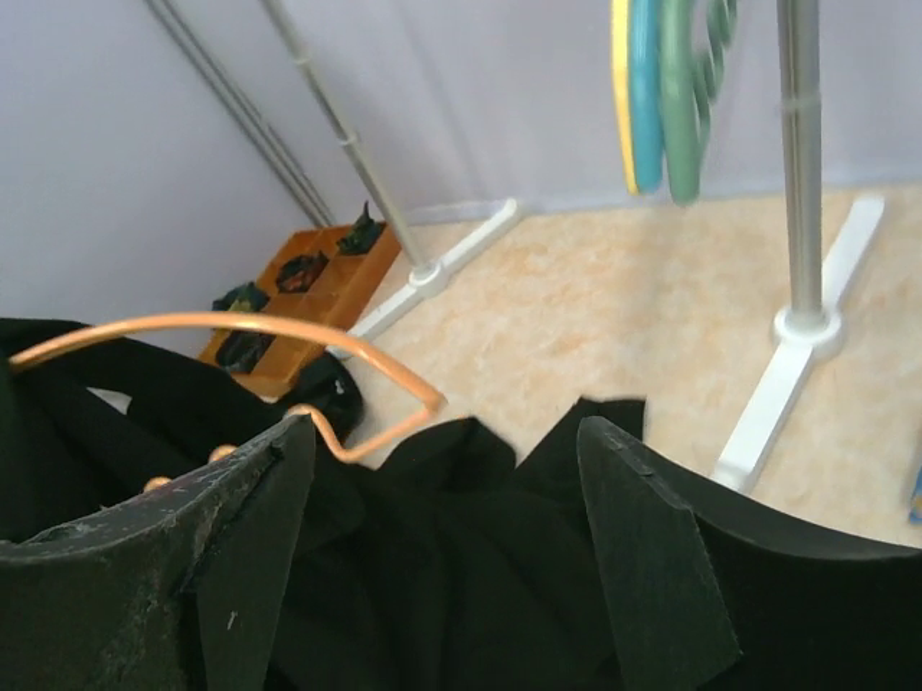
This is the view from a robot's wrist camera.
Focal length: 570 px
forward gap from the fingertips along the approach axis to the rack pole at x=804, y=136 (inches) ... 11
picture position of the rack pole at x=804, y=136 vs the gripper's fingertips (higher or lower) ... higher
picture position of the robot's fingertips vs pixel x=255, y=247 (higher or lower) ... lower
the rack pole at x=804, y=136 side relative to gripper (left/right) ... right
